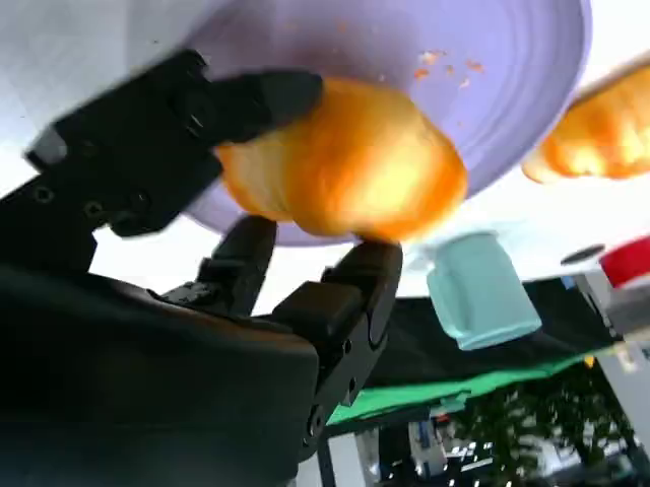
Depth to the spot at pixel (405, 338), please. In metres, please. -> 0.835 metres or so.
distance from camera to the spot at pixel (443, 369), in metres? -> Close to 0.824 metres.
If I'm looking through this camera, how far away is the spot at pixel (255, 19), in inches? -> I'd estimate 5.8 inches.
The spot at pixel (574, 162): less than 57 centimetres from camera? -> yes
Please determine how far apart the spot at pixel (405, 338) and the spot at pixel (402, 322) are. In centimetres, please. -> I'd say 3.4 centimetres.
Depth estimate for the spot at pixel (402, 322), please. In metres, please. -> About 0.845 metres.
